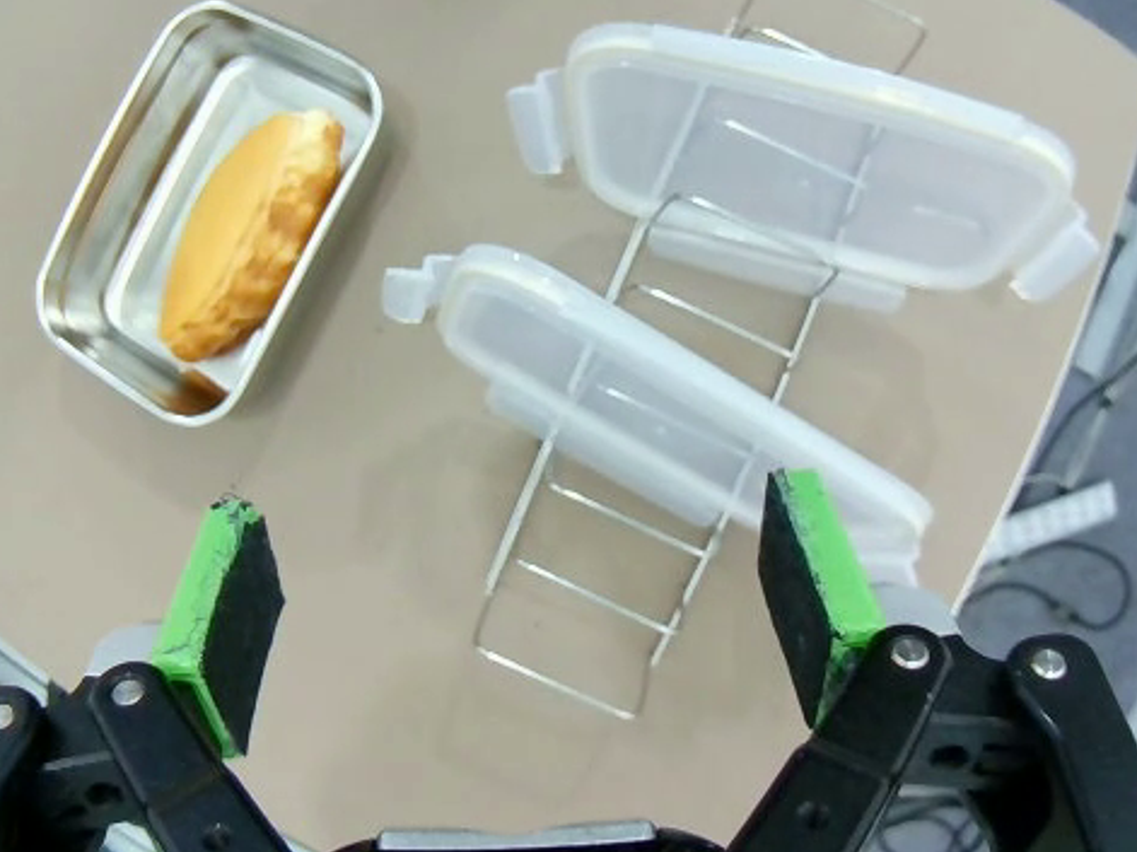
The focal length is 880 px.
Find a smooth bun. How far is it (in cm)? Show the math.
Position in the image: (254, 228)
Edge pixels: (179, 356), (312, 110)
Size in pixels = sqrt((312 - 179)^2 + (356 - 110)^2) = 280 px
Real size ≈ 13.9 cm
Depth = focal length * real size / size in pixels = 880 * 13.9 / 280 = 43.7 cm
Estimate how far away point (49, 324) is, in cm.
42.0
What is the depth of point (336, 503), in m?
0.423
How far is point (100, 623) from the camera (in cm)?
42.9
